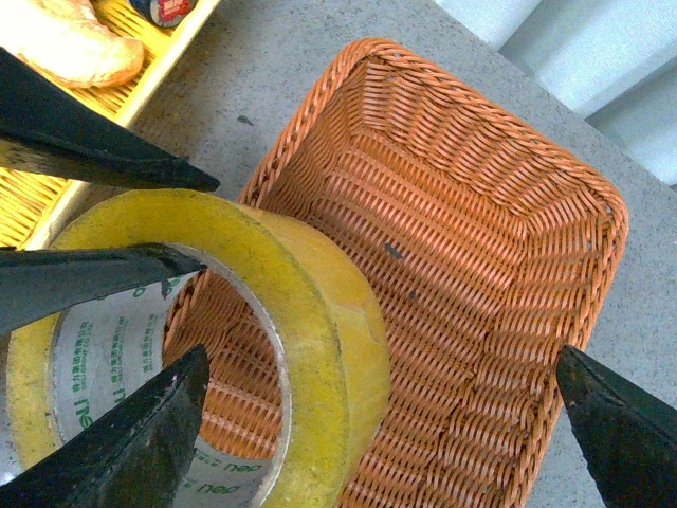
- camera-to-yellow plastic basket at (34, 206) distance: 27.9 cm
